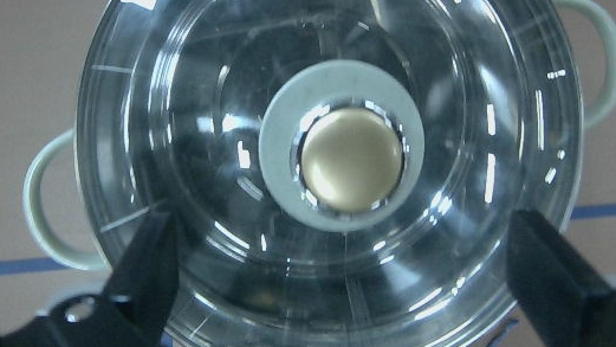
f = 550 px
In a NumPy image array indexed as img[row, col] with row 0 at the top, is the row index of the rounded gold knob larger than that of the lid?
a: yes
b: no
a
If y coordinates were measured upward from the bottom edge of the photo, which of the rounded gold knob or the lid would have the smaller y?
a: the lid
b: the rounded gold knob
b
